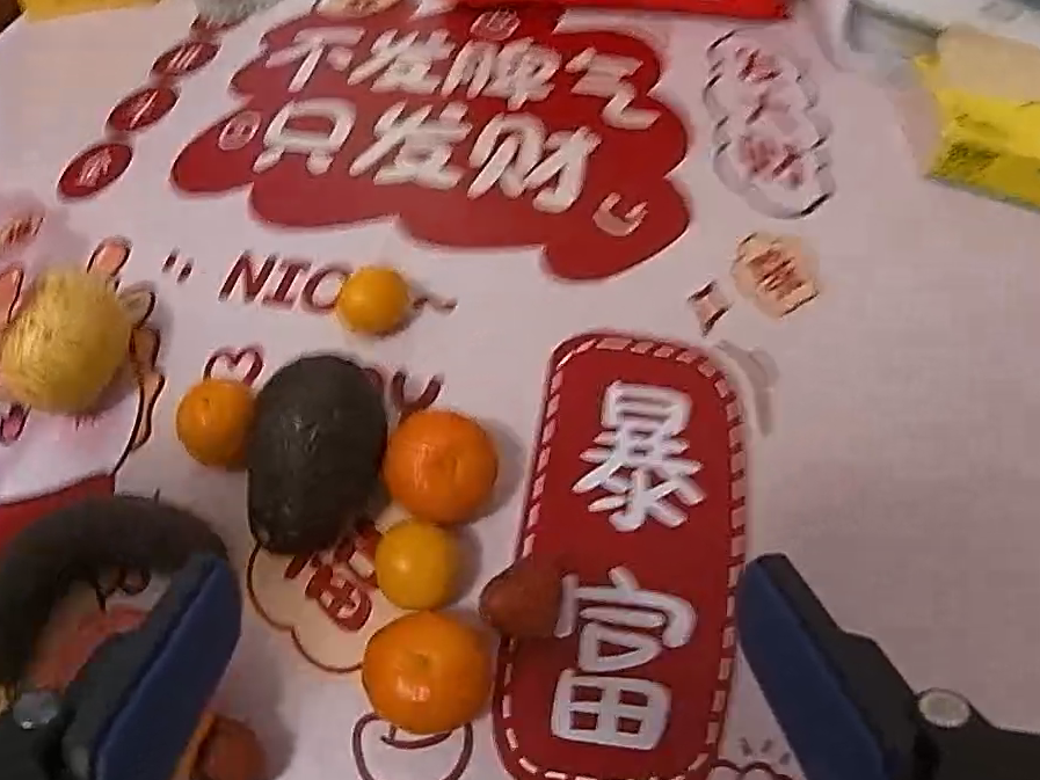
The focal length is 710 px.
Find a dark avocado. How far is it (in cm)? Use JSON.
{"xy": [321, 424], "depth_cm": 25.6}
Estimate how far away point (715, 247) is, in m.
0.373
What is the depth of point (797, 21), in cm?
52.8
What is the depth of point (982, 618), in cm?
25.3
